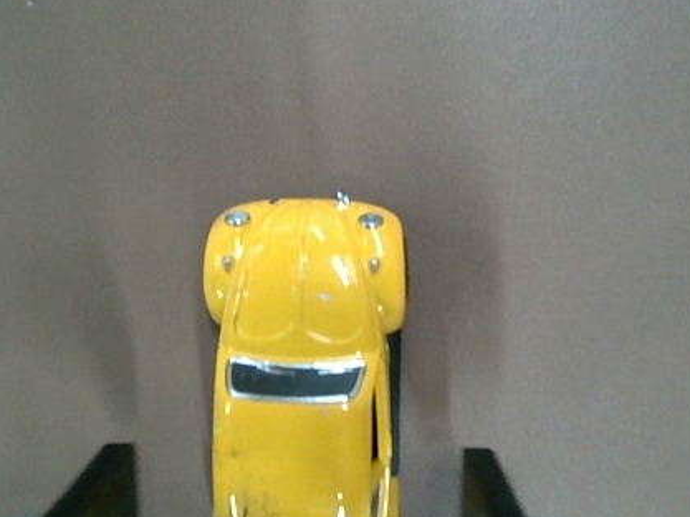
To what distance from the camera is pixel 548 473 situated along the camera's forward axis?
16.3 cm

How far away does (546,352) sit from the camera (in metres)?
0.158

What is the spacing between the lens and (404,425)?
164 millimetres

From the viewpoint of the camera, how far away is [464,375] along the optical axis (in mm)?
161

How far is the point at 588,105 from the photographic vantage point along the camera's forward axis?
0.149 meters

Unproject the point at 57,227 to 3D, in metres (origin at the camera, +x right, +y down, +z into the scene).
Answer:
(-0.072, -0.008, 0.160)

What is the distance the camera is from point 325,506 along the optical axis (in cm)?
13.2

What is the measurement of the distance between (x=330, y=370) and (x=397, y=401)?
3.5cm

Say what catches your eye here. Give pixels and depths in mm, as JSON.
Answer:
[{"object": "yellow beetle car", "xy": [305, 413], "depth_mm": 130}]

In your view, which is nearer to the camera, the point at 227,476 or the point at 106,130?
the point at 227,476

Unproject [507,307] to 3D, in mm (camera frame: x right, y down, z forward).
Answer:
(40, 12, 157)

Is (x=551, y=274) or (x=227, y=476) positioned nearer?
(x=227, y=476)

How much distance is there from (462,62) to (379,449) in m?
0.090

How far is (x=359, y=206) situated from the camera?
0.484 ft

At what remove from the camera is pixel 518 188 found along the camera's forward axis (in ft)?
0.501

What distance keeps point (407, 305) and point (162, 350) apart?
0.063 metres

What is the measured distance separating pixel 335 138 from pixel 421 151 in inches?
0.82
